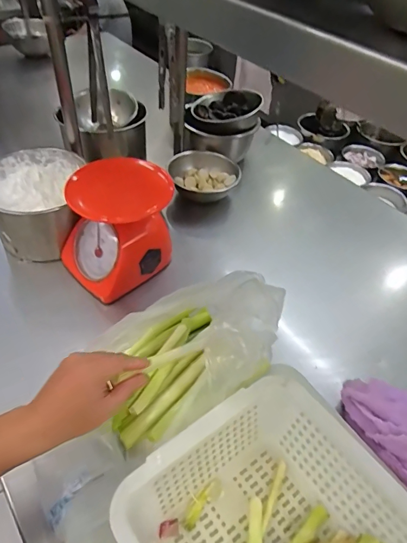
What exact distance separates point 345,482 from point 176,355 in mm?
232

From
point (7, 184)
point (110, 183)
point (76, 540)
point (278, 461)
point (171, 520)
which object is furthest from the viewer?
point (7, 184)

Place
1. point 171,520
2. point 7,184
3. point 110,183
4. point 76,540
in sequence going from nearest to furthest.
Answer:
point 76,540 < point 171,520 < point 110,183 < point 7,184

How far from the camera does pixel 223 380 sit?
18.66 inches

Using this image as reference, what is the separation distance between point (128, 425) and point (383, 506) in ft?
0.921

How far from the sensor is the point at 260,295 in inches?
19.21

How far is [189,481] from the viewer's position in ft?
1.402

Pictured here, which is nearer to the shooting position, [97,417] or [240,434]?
[97,417]

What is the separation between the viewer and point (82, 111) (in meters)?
0.894

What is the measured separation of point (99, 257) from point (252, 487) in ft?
1.384

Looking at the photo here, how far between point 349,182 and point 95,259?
2.550 ft

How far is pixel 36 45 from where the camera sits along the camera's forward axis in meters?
1.419

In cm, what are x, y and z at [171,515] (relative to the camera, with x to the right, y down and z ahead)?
(-3.5, 26.1, 42.3)

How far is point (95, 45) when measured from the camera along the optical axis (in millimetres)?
658

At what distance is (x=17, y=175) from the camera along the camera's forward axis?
0.747m

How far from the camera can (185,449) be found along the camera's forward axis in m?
0.389

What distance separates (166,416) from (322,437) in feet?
0.573

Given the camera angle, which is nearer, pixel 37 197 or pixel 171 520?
pixel 171 520

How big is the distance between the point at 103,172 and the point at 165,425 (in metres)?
0.403

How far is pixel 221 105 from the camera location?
40.50 inches

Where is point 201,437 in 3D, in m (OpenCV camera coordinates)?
(-0.002, 0.168, 0.398)

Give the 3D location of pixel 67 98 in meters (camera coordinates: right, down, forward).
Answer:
(-0.247, -0.314, 0.715)

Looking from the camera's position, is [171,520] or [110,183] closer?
[171,520]
